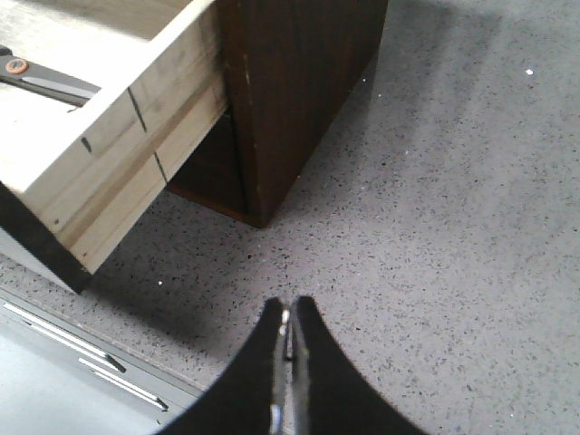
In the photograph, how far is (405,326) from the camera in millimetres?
287

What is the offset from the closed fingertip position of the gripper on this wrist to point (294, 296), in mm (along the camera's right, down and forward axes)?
(0, 28, 183)

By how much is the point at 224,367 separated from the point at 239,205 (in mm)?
107

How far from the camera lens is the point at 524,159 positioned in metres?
0.365

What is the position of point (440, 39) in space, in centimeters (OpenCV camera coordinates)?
(15.2, -17.3, 46.0)

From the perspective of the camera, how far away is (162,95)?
0.187 meters

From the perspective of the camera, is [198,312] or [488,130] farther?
[488,130]

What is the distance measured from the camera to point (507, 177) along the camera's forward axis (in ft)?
1.162

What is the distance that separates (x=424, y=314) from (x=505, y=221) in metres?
0.101

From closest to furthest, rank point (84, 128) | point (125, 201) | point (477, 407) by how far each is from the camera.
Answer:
1. point (84, 128)
2. point (125, 201)
3. point (477, 407)

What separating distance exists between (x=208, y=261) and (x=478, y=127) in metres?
0.256

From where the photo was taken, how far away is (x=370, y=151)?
372mm

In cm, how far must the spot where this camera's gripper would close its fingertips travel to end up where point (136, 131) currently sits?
11.0

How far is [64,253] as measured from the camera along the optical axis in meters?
0.169

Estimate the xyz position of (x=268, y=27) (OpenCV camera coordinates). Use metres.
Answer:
(-0.012, -0.087, 0.214)

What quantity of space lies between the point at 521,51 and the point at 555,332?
292mm

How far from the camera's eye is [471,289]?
0.986ft

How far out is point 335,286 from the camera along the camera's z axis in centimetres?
30.3

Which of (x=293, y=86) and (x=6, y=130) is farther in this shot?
(x=293, y=86)

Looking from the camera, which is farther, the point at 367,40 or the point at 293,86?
the point at 367,40

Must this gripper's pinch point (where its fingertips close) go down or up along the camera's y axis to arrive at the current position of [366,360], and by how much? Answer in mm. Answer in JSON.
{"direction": "down", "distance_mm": 62}

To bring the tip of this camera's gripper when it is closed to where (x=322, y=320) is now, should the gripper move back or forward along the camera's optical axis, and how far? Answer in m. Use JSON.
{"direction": "back", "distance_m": 0.017}

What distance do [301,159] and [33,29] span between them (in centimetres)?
19.4

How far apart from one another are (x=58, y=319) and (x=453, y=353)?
255 millimetres

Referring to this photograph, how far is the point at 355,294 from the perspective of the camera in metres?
0.301

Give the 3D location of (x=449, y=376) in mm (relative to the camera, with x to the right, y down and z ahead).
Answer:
(94, 101, 269)

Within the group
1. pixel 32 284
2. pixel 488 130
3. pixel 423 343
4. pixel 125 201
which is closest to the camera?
pixel 125 201
